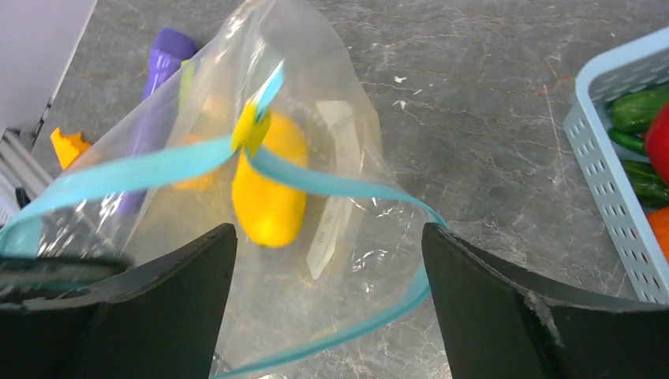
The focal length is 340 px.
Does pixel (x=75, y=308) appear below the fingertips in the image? Yep.
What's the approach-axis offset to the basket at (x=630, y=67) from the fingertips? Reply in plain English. 0.097 m in the pointing direction.
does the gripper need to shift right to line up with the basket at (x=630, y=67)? Yep
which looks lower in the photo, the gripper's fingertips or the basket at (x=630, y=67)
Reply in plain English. The gripper's fingertips are lower in the photo.
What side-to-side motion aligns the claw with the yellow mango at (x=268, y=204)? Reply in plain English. 0.049 m to the left or so.
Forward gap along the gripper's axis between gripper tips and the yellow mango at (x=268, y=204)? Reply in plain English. Still 0.079 m.
